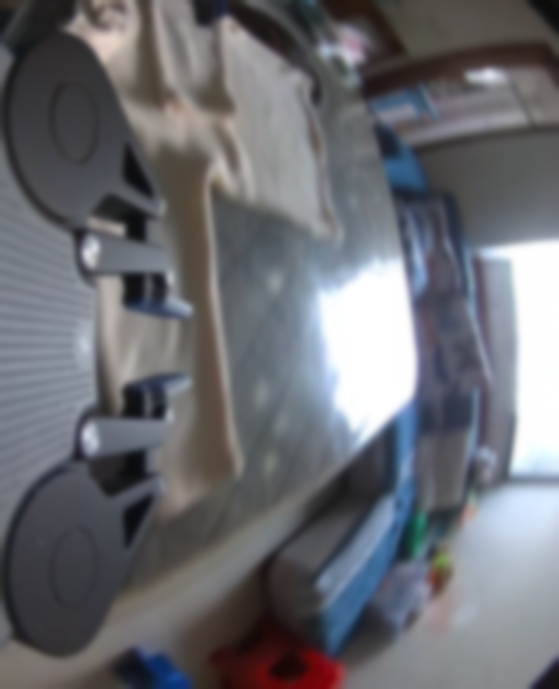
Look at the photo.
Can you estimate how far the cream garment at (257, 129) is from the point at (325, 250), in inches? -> 6.2 inches
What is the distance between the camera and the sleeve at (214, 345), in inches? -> 8.3 inches
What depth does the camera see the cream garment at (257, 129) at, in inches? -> 10.5 inches
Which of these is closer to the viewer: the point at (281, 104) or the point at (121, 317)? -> The point at (121, 317)
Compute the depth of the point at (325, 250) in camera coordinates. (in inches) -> 14.0 inches
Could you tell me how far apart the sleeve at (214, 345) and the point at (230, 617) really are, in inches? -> 58.9 inches
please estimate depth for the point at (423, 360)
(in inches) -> 70.3 inches
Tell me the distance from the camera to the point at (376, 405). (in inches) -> 17.5 inches
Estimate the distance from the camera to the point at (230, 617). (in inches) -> 41.3 inches
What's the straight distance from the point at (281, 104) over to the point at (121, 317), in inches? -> 12.8 inches
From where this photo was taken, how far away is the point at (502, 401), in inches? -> 87.7 inches
